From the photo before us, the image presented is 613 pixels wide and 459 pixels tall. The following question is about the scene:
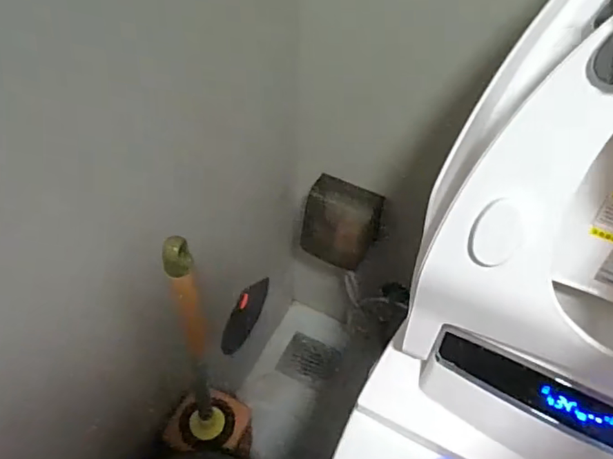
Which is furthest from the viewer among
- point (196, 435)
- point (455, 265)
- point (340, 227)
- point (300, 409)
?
point (300, 409)

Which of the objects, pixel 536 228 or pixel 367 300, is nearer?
pixel 536 228

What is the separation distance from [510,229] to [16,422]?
517 mm

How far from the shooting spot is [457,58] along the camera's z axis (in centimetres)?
64.9

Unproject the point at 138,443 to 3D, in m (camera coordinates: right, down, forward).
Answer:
(-0.228, 0.290, 0.734)

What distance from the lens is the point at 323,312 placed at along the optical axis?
3.859 feet

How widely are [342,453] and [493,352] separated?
206mm

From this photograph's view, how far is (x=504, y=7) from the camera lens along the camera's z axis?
0.614 m

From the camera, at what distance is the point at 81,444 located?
2.118 feet

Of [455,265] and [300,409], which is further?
[300,409]

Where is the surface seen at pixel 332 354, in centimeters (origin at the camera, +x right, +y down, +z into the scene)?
(5.4, 26.3, 113.7)

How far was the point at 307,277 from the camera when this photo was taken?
1.161 metres

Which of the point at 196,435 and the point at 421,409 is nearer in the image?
the point at 421,409

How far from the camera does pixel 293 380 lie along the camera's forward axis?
110.5 cm

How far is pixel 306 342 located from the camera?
44.39 inches

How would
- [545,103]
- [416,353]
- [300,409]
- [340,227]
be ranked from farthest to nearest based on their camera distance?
[300,409] → [340,227] → [416,353] → [545,103]

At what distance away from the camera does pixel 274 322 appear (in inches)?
44.75

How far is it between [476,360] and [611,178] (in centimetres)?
23.1

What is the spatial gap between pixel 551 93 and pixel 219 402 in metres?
0.576

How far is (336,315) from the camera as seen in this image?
46.78 inches

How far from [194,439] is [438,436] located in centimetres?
34.0

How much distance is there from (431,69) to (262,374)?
69.5cm

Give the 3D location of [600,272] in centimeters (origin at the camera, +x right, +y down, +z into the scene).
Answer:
(29.7, 4.3, 54.6)
